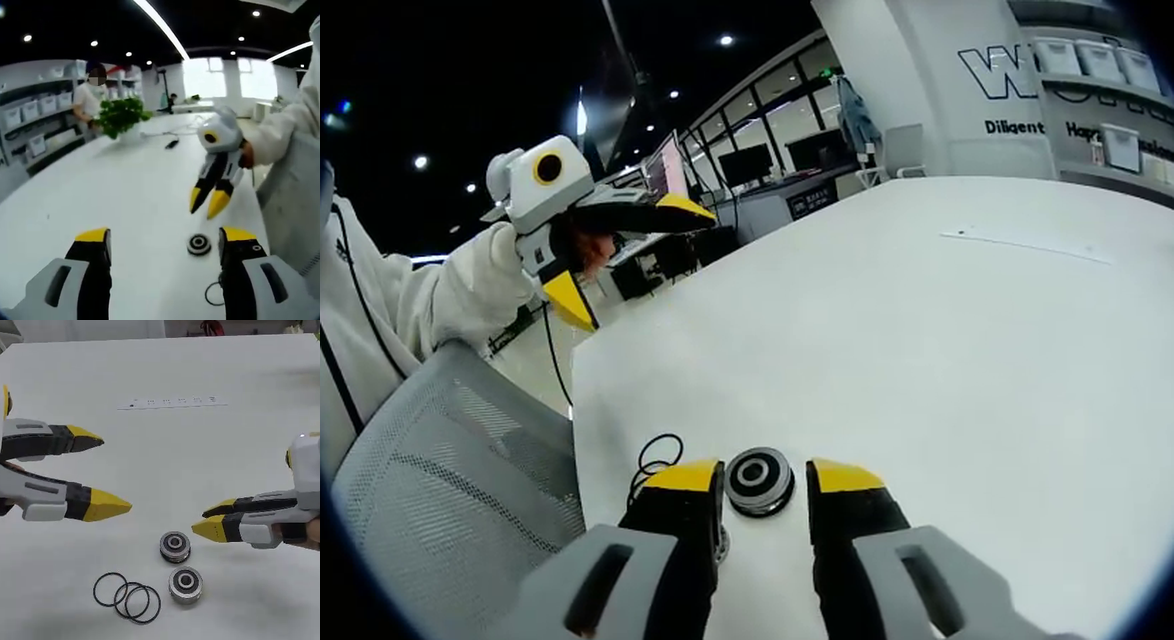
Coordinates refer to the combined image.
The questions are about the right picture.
Question: please estimate depth for point (570, 111)
(Unit: centimeters) Number only.
Answer: 240.9

Question: I'm trying to figure out how much farther back point (626, 80) is than point (681, 434). Any idea (centimeters)? Number only.
Answer: 21.5

Question: Straight-line distance, point (570, 111) to point (681, 434) (centimeters)? Number only.
Answer: 387.7

Question: What's the camera's distance to point (685, 410) (centimeters)? Number only.
Answer: 26.6

Question: Estimate how far from the lens point (561, 212) is. (Unit: centimeters) Number only.
Answer: 20.5

Question: What depth does the camera see point (606, 256) at (centimeters)? Number only.
Answer: 25.1

